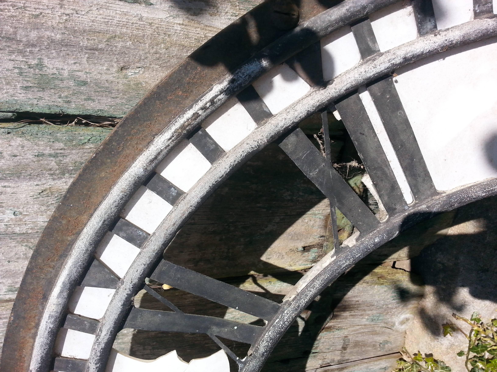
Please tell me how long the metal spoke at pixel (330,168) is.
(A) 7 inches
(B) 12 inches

A

